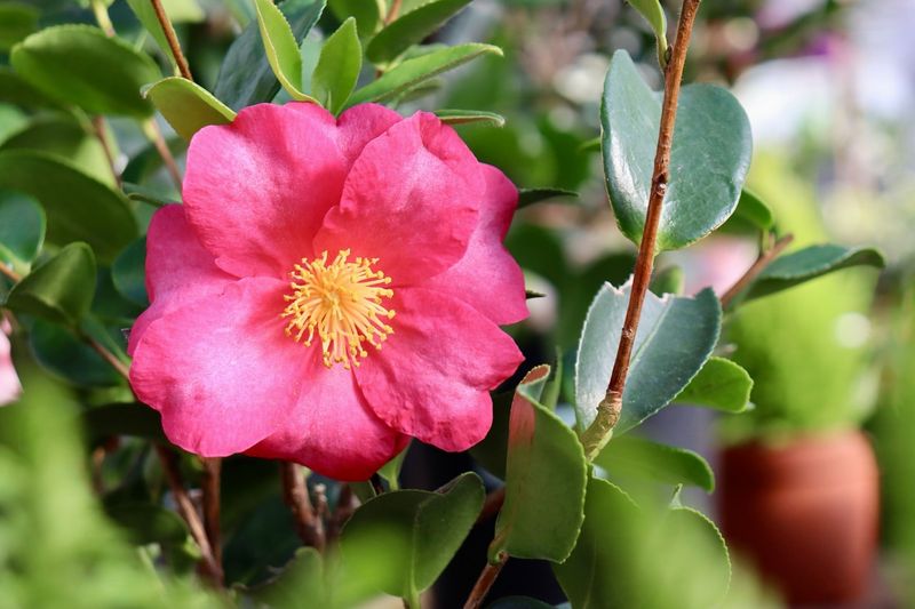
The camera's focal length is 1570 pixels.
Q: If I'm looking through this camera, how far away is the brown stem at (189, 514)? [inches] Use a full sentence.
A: The brown stem at (189, 514) sits 14.1 inches from the camera.
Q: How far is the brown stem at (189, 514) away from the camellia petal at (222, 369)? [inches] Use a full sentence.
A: Between the brown stem at (189, 514) and the camellia petal at (222, 369), the distance is 3.7 inches.
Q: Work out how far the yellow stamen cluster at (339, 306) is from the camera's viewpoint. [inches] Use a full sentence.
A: Relative to the camera, the yellow stamen cluster at (339, 306) sits at a depth of 11.5 inches.
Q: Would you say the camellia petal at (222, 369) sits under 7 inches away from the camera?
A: No
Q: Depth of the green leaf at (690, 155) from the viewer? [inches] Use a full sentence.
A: Measured from the camera, the green leaf at (690, 155) is 11.6 inches away.
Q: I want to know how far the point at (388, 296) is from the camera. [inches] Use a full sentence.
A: The distance between the camera and the point at (388, 296) comes out to 11.5 inches.
